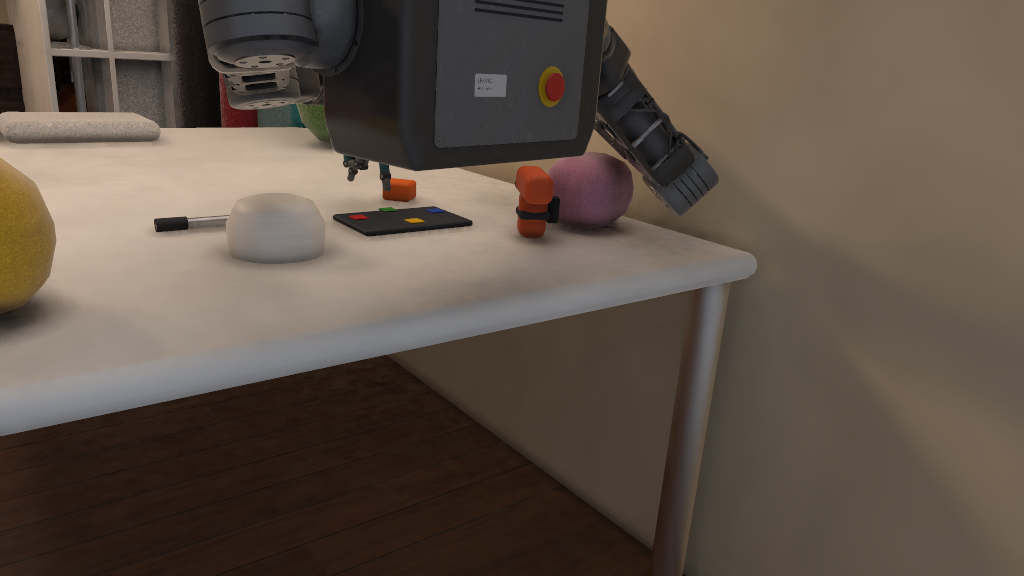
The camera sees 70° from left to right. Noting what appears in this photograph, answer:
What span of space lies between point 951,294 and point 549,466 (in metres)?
1.140

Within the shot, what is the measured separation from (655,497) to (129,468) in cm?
133.1

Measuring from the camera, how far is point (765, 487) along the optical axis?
1.427m

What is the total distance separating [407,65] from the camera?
71.4 cm

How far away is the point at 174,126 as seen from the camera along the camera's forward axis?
3.254 meters

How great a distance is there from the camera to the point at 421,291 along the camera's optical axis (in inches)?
38.63

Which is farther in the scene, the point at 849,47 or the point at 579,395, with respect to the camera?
the point at 579,395

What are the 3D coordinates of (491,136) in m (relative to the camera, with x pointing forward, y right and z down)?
(0.824, -0.023, -0.171)

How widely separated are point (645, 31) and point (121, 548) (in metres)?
1.577

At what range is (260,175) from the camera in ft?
5.624

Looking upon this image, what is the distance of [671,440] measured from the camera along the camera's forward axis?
1.430 m

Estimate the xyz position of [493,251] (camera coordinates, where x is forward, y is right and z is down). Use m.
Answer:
(1.202, -0.030, -0.060)

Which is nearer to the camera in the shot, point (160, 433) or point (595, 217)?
point (595, 217)

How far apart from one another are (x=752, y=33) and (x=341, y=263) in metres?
0.839

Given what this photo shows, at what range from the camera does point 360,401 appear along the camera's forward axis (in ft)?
7.598

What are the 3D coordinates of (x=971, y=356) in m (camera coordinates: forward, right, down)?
(1.098, 0.692, 0.103)

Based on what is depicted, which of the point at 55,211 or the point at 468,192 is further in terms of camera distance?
the point at 468,192

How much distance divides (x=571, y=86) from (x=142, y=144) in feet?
5.245

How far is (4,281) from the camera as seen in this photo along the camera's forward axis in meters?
0.739

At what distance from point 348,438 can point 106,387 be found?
1444mm

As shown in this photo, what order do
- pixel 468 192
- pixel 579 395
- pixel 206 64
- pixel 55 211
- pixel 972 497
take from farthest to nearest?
pixel 206 64, pixel 579 395, pixel 468 192, pixel 55 211, pixel 972 497

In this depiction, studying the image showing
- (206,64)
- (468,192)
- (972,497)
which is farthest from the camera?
(206,64)

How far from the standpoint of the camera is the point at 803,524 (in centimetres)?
137.0
